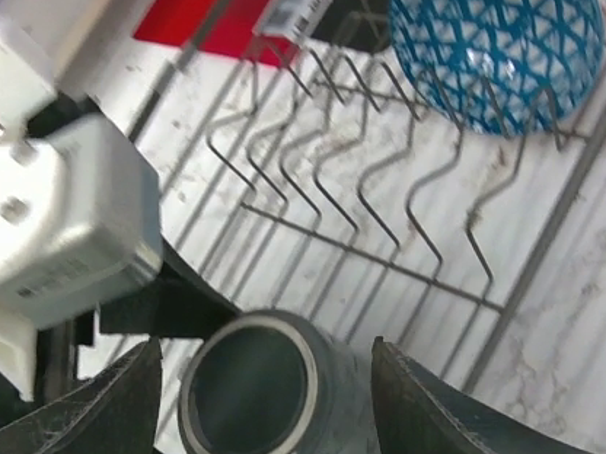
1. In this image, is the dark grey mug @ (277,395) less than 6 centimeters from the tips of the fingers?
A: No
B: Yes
A
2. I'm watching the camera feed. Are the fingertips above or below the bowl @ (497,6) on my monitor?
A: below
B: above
A
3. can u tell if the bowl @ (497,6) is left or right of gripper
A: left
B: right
B
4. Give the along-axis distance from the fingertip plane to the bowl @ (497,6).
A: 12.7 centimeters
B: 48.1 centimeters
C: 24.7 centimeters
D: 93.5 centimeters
C
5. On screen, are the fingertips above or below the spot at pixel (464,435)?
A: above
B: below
A
